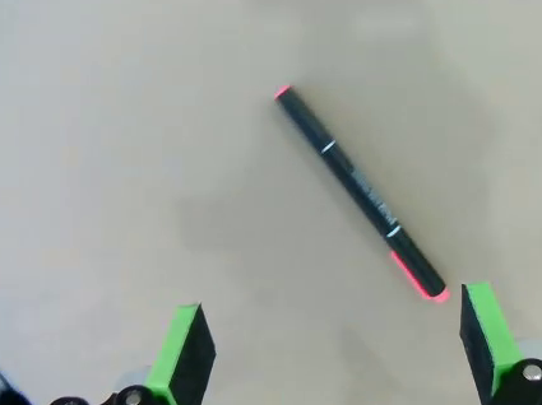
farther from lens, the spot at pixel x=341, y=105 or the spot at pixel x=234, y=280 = The spot at pixel x=234, y=280
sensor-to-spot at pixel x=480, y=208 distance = 0.214 m
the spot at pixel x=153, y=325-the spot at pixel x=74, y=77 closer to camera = The spot at pixel x=74, y=77
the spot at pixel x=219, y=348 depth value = 0.272 m
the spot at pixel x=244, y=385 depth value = 0.278 m
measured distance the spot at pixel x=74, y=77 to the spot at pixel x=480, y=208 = 0.228 m
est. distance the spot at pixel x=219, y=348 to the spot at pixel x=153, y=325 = 0.044 m
